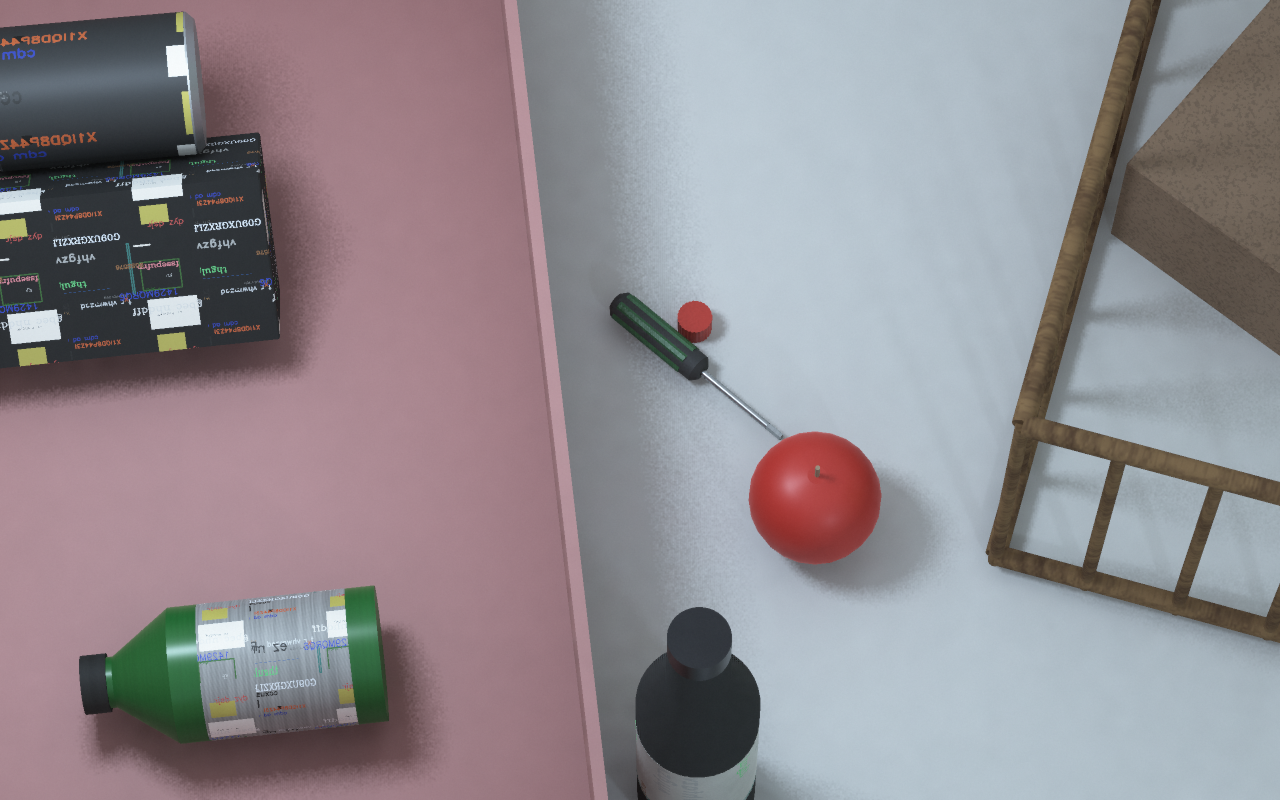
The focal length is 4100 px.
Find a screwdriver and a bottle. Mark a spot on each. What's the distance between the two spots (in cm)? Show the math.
Screwdriver: at (673, 348), depth ≈ 216.9 cm
Bottle: at (248, 667), depth ≈ 204.4 cm
Difference across the image ≈ 26.7 cm
Depth difference = 216.9 − 204.4 = 12.5 cm
Straight-line distance = √(difference across the image² + depth difference²) = √(26.7² + 12.5²) = 29.5 cm
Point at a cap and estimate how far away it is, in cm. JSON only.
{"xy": [694, 321], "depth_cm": 217.8}
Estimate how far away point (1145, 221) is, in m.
2.171
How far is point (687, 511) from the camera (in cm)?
215.1
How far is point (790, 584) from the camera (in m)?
2.135
